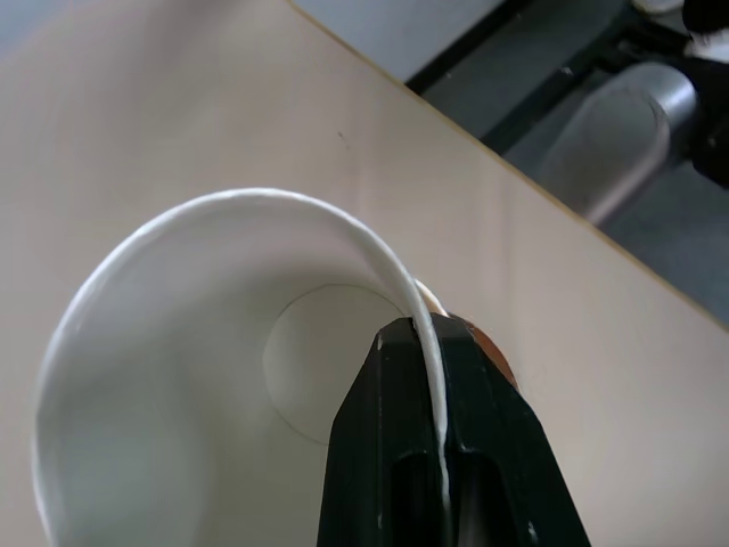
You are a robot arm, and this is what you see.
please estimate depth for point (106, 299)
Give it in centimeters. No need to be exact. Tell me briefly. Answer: Measured from the camera, point (106, 299) is 8 cm away.
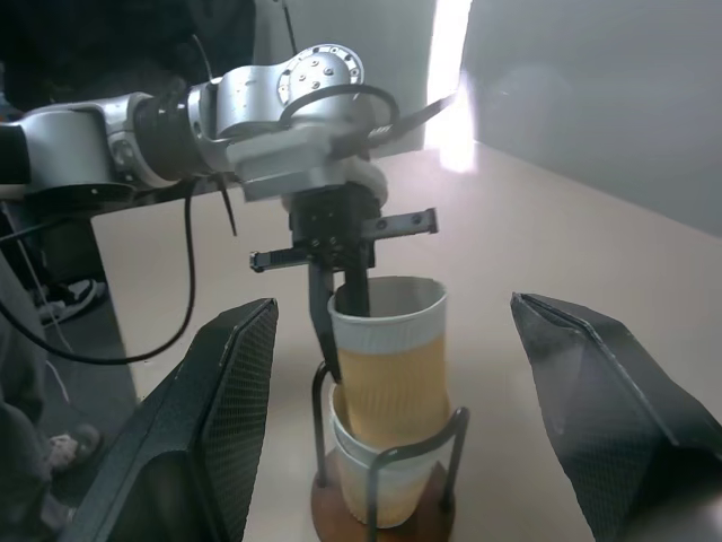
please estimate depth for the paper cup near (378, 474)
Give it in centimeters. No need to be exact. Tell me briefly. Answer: Measured from the camera, the paper cup near (378, 474) is 24 cm away.
